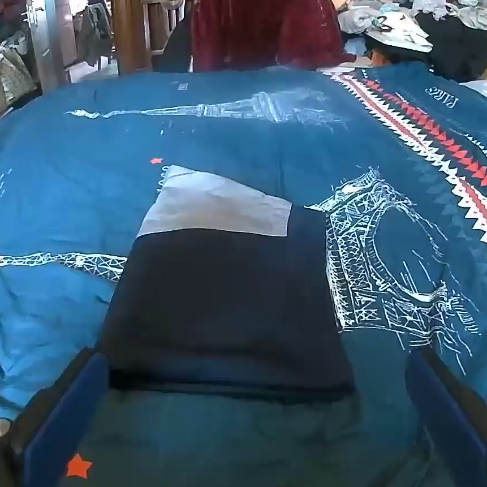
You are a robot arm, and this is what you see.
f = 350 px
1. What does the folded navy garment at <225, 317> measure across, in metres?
About 0.254m
